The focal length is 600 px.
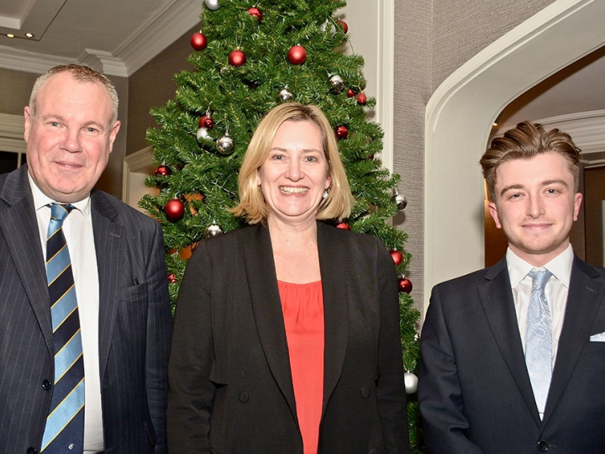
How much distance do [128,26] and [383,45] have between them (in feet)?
10.4

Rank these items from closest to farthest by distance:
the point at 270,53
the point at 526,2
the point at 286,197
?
the point at 286,197 → the point at 270,53 → the point at 526,2

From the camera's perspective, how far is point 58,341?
1.57 metres

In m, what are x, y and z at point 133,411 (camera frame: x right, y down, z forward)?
(-0.48, 0.52, 1.69)

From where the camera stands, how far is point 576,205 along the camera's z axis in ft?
5.80

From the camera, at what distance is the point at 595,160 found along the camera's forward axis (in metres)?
7.43

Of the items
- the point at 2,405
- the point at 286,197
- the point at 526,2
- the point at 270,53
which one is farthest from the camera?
the point at 526,2

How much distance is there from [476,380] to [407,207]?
1603mm

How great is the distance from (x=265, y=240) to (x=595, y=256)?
7.36 metres

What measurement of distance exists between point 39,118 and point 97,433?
2.90 ft

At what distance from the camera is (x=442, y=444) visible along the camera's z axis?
1.70 m

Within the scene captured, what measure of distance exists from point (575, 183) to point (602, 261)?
7.00 meters

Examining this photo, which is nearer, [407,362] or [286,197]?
[286,197]

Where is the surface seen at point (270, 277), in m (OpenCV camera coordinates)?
(-0.09, 0.14, 1.69)

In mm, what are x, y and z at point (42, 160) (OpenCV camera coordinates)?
(-723, -186, 1664)

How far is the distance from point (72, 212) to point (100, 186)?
4.65m

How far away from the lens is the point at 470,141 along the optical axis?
3.44 meters

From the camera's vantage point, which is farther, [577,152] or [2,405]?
[577,152]

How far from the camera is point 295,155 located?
5.88 feet

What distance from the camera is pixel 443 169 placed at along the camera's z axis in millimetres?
3324

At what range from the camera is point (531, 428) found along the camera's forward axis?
1627mm

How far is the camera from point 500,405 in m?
1.68

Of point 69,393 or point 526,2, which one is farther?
point 526,2
